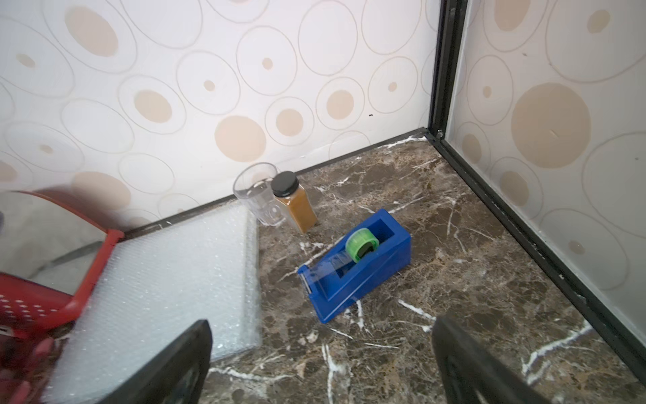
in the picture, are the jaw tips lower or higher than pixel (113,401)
Higher
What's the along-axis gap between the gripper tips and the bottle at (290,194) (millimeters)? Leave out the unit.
250
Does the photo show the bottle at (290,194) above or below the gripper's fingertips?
Above
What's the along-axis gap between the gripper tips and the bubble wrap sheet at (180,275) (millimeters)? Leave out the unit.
252
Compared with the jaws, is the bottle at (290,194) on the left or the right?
left
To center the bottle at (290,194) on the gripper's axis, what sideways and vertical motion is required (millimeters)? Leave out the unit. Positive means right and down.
[-50, 58]
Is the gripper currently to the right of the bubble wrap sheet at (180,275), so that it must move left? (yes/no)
Yes
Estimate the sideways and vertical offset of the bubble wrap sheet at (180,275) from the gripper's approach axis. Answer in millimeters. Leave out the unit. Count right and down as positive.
[-265, 214]
